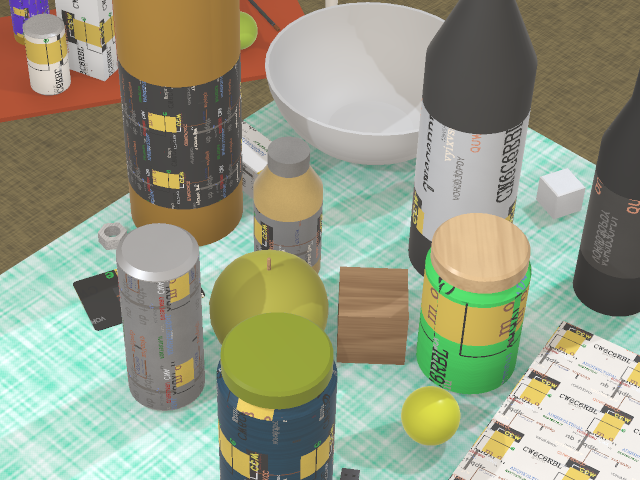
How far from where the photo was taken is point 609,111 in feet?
8.025

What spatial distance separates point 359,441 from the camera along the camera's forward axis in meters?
0.999

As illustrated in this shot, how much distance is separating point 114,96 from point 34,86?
131 millimetres

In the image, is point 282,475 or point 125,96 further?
point 125,96

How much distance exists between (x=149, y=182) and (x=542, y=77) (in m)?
1.521

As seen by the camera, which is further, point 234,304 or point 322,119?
point 322,119

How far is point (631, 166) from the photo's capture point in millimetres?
994

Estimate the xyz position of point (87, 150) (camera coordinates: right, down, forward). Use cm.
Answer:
(-36.9, -14.2, 234.3)

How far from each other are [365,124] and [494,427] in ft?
1.150

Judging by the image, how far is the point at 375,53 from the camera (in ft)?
4.160

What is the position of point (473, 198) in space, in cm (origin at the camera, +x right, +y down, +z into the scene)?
(10.8, -2.9, 104.3)

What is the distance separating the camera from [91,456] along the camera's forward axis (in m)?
0.984

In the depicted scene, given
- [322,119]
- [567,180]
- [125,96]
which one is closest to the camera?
[125,96]

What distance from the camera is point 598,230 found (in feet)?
3.433

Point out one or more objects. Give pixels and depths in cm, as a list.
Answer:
- bowl [354, 79]: 126.7 cm
- cube [372, 315]: 101.8 cm

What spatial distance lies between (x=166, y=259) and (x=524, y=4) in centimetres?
184.7

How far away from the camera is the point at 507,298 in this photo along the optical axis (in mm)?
965

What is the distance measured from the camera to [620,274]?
105.9 cm
